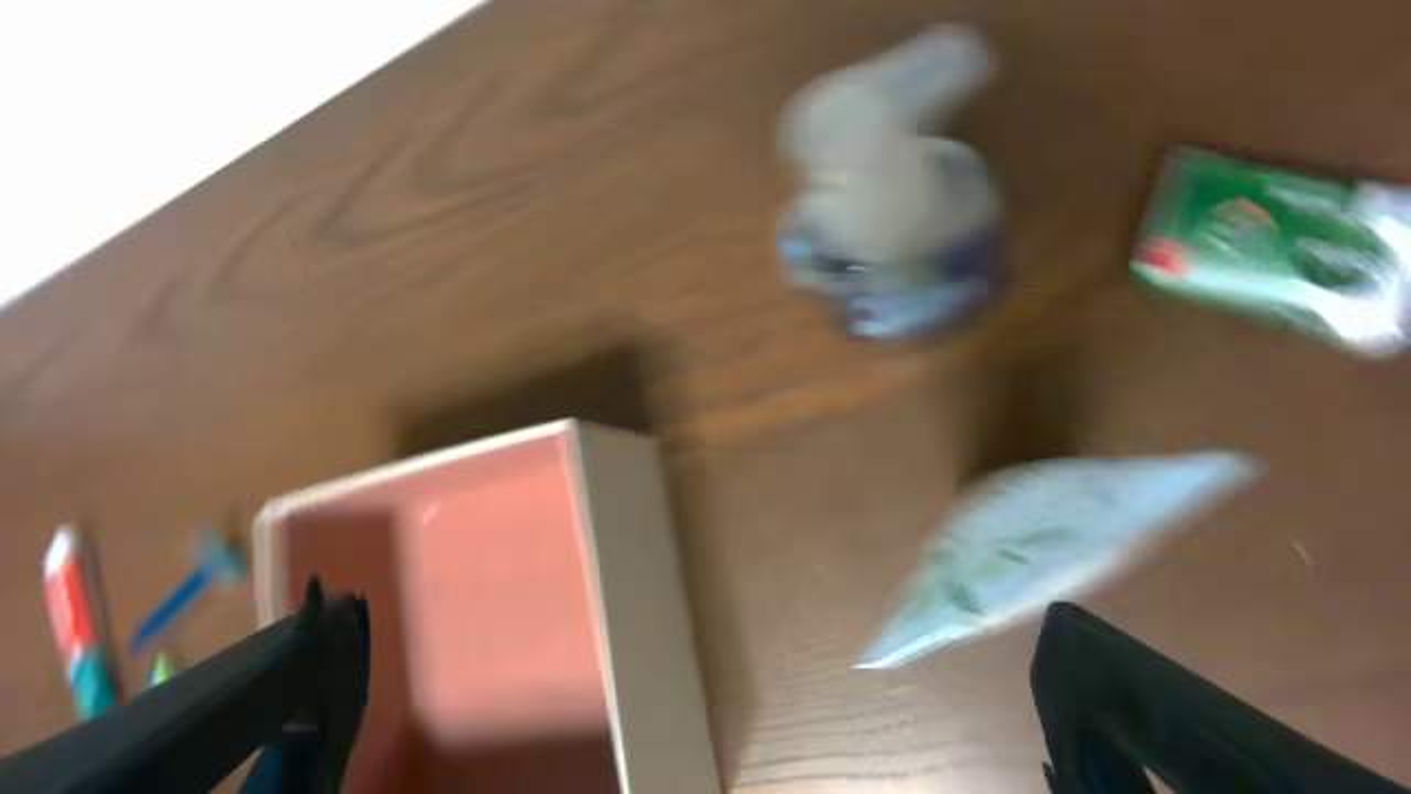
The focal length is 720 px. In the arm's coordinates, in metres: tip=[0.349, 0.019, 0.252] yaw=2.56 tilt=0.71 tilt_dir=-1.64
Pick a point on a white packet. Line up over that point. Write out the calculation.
White packet: at (1054, 521)
Spot straight below the gripper: (918, 561)
Gap right in the image ≈ 0.048 m
Gap up in the image ≈ 0.018 m
Image right, in the arm's axes = (cos(yaw), sin(yaw)) = (cos(2.56), sin(2.56)) = (-0.836, 0.549)
Image up, in the arm's axes = (-sin(yaw), cos(yaw)) = (-0.549, -0.836)
Move = gap right × image right + gap up × image up = 0.048 × (-0.836, 0.549) + 0.018 × (-0.549, -0.836) = (-0.050, 0.011) m
Target = tip + move = (0.349, 0.019) + (-0.050, 0.011) = (0.299, 0.030) m
Length of the move = √((-0.050)² + 0.011²) = 0.051 m
Lined up already (within 0.02 m)? 0.051 ≥ 0.02, so no
